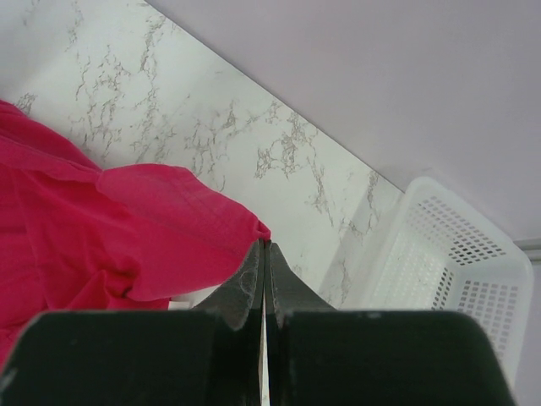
What is the distance between the spot at pixel <278, 200> and the spot at pixel <29, 125>, measured point to point?
[A] 20 inches [B] 13 inches
B
What is the distance between the spot at pixel <396, 16> and the spot at pixel <496, 294>, measured point to point?
[A] 38 inches [B] 18 inches
B
What is the distance between the spot at pixel <424, 299> and the spot at pixel <114, 102>, measured point to point?
[A] 14 inches [B] 22 inches
B
